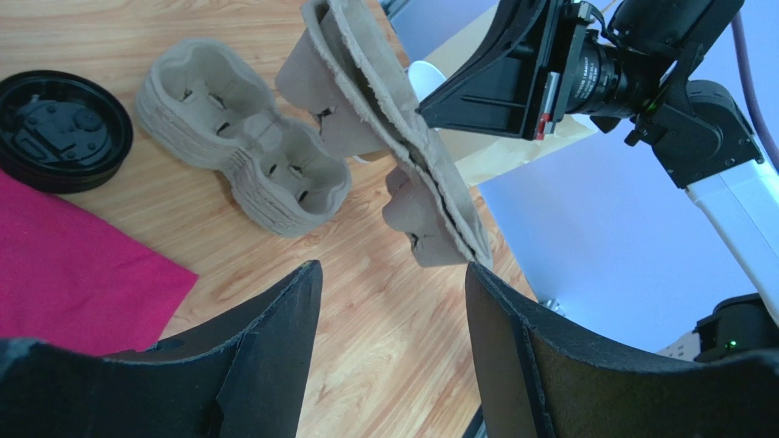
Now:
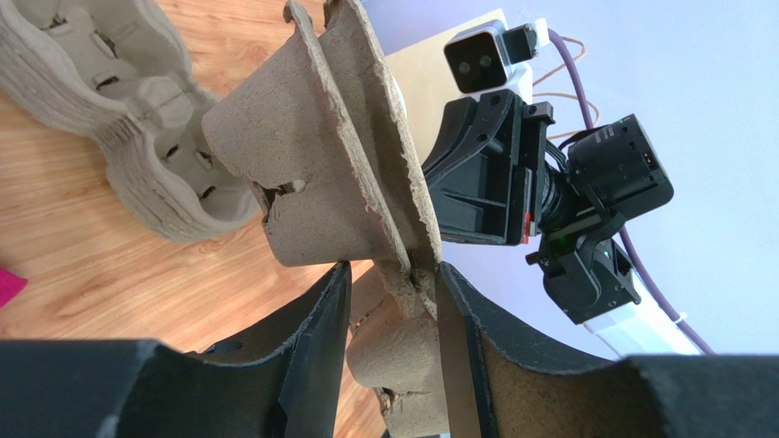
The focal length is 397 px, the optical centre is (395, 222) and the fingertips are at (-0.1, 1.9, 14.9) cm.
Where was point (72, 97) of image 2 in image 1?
[205, 142]
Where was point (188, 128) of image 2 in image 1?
[281, 148]
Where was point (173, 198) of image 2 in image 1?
[279, 201]
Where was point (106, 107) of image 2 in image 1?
[226, 145]
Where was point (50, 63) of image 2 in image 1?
[189, 122]
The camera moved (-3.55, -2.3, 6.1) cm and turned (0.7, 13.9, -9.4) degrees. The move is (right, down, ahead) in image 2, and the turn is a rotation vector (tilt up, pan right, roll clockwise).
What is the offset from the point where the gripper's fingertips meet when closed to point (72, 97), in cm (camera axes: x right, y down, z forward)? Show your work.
Same point in image 1: (205, 142)
Lens distortion: small, but the shift is too small to rely on once the turn is undone
Depth by eye ≈ 24.5 cm
Right of the camera ≈ -20.2 cm
Down from the camera ≈ -7.9 cm
From the fingertips = (right, down, depth) − fingertips = (-20.2, -7.9, 24.5) − (-0.1, 1.9, 14.9) = (-20.1, -9.8, 9.6) cm
Between the fingers? no
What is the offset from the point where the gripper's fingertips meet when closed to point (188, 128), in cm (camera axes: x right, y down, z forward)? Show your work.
Same point in image 1: (281, 148)
Lens distortion: small, but the shift is too small to rely on once the turn is undone
Depth by eye ≈ 32.8 cm
Right of the camera ≈ -17.2 cm
Down from the camera ≈ -7.9 cm
From the fingertips = (right, down, depth) − fingertips = (-17.2, -7.9, 32.8) − (-0.1, 1.9, 14.9) = (-17.1, -9.8, 17.9) cm
Between the fingers? no
